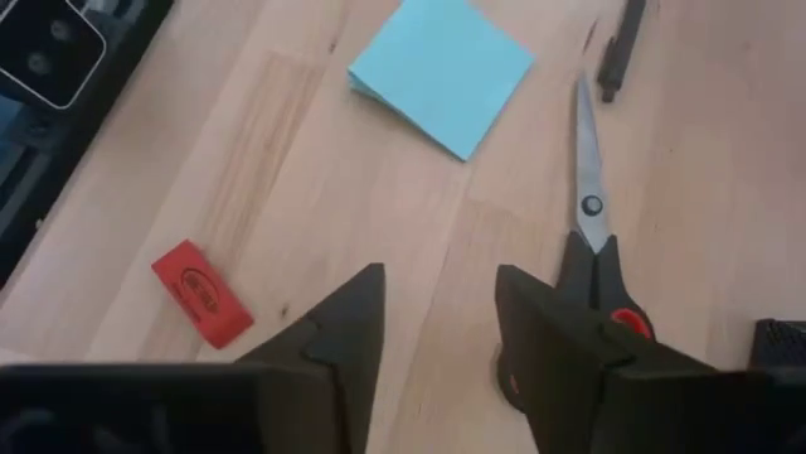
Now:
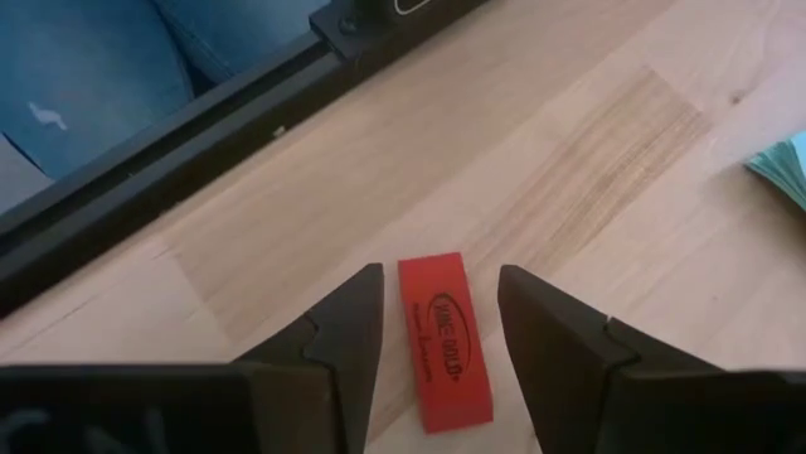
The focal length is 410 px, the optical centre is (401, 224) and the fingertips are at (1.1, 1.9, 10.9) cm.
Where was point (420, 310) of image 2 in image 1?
[178, 286]
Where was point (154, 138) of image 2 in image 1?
out of view
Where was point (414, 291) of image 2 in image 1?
[170, 277]
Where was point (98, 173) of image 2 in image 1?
out of view
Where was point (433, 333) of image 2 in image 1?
[191, 294]
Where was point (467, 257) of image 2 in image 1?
[200, 238]
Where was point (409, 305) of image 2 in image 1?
[170, 286]
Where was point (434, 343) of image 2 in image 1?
[194, 299]
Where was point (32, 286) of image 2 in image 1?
out of view
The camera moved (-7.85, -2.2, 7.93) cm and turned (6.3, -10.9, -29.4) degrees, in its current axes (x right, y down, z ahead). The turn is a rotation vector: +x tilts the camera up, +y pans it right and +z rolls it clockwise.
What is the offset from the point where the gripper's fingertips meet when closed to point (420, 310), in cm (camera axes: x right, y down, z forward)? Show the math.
Same point in image 1: (178, 286)
Lens distortion: small
Corrected for the turn = (178, 286) rotated by (-6.3, 10.9, 29.4) degrees = (254, 233)
Shift in x = 254 - 420 = -166 px
Pixels from centre = 254 - 401 = -147 px
Depth = (focal length * move right - pixels from centre * move ahead) / shift = (410 * (-7.85) - (-147) * 7.93) / (-166) = (-3218.5 - (-1165.71)) / (-166) = -2052.79 / (-166) = 12.4 cm
Right of the camera = (x - centre x) * depth / focal length = (420 - 401) * 12.4 / 410 = 0.6 cm
Down from the camera = (y - centre y) * depth / focal length = (310 - 224) * 12.4 / 410 = 2.6 cm
From the fingertips = (right, down, depth) - fingertips = (0.6, 2.6, 12.4) - (1.1, 1.9, 10.9) = (-0.5, 0.7, 1.5) cm
Between the fingers? maybe
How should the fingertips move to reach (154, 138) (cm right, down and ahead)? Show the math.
Same point in image 1: out of view, so can't triangulate
Depth: about 13.5 cm
Right of the camera = (x - centre x) * depth / focal length = (154 - 401) * 13.5 / 410 = -8.1 cm
Down from the camera = (y - centre y) * depth / focal length = (138 - 224) * 13.5 / 410 = -2.8 cm
From the fingertips = (right, down, depth) - fingertips = (-8.1, -2.8, 13.5) - (1.1, 1.9, 10.9) = (-9.2, -4.7, 2.6) cm
Between the fingers? no
